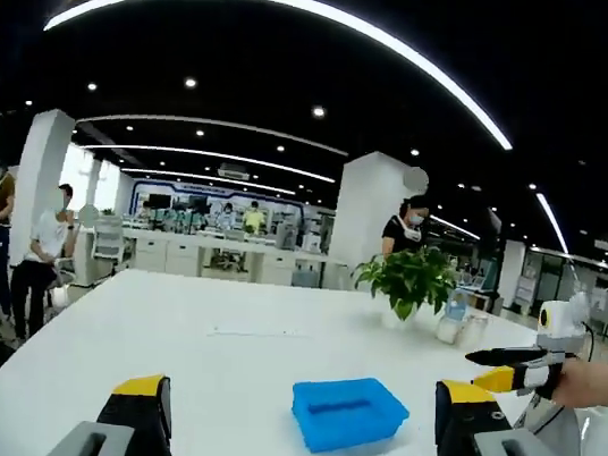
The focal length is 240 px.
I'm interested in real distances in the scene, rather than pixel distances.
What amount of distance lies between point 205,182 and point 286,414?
16.043 feet

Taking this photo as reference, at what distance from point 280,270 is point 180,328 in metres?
0.719

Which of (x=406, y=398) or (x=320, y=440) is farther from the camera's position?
(x=406, y=398)

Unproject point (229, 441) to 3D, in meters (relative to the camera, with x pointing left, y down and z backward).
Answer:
(0.095, 0.256, -0.194)

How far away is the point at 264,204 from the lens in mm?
4284

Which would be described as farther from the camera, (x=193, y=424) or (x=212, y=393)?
(x=212, y=393)

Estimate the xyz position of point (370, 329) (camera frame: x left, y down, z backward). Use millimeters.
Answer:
(-178, 266, -576)

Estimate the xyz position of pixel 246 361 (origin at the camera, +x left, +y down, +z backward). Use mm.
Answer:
(108, 240, -380)

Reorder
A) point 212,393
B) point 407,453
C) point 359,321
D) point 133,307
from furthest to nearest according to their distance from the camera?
1. point 359,321
2. point 133,307
3. point 212,393
4. point 407,453

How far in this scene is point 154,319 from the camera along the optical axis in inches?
17.95

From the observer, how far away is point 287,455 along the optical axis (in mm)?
187

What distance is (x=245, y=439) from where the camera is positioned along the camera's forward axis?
20.4cm

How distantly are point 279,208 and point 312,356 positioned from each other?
392.0 cm

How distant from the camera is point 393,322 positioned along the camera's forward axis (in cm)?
63.1

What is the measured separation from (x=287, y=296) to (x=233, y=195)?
3.949 meters

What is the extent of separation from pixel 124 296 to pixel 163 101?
3765 millimetres

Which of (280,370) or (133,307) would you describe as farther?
(133,307)

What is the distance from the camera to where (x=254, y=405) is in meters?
0.271

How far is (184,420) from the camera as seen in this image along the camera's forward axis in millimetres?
210

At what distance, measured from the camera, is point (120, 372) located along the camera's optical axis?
25.5 cm

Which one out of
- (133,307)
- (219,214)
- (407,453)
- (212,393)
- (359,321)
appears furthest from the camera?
(219,214)

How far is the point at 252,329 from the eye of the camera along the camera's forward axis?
0.502m

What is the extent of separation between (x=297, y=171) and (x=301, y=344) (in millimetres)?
4190
